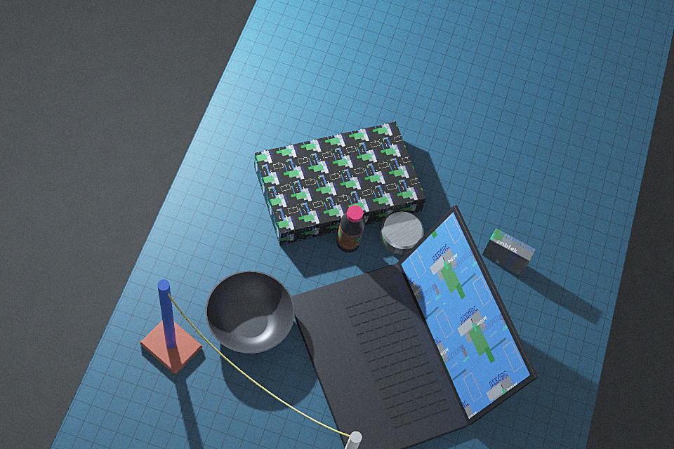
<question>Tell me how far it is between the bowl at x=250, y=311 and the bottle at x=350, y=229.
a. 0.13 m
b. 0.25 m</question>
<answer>b</answer>
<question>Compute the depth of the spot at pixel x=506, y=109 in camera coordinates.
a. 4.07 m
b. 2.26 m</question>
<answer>b</answer>
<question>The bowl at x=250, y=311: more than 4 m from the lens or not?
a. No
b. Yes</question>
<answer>a</answer>
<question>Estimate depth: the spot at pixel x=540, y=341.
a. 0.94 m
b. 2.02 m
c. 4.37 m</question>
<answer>b</answer>
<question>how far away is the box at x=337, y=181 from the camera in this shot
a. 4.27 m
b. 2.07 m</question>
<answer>b</answer>
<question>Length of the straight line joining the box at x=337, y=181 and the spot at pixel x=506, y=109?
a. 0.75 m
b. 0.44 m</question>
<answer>b</answer>
